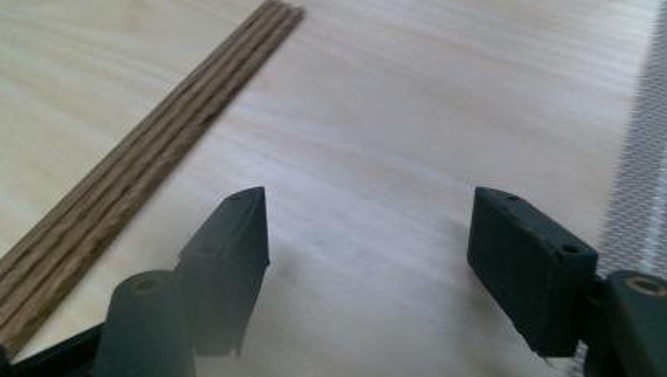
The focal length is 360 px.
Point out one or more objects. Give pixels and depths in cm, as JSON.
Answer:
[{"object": "sticks", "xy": [143, 147], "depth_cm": 13.4}]

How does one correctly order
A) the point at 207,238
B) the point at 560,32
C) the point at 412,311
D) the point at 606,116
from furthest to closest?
the point at 560,32 → the point at 606,116 → the point at 412,311 → the point at 207,238

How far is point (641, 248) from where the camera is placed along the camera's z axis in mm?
104

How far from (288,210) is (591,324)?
8.6 centimetres

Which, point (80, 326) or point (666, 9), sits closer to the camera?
point (80, 326)

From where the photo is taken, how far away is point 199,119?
0.139 m

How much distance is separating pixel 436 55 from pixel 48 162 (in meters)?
0.160

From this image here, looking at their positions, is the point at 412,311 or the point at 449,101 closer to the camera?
the point at 412,311

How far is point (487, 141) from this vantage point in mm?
126

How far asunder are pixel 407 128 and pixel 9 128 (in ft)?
0.541

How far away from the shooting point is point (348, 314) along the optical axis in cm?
10.5

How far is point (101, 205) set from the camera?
4.90 inches

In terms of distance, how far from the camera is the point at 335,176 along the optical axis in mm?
126

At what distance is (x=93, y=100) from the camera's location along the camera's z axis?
15.4cm

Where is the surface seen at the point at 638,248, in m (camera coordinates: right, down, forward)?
(0.090, 0.018, 0.104)

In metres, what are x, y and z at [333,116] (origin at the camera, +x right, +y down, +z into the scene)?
(0.000, -0.027, 0.138)

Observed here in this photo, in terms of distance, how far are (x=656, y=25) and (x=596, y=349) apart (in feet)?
0.486

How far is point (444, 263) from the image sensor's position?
109mm
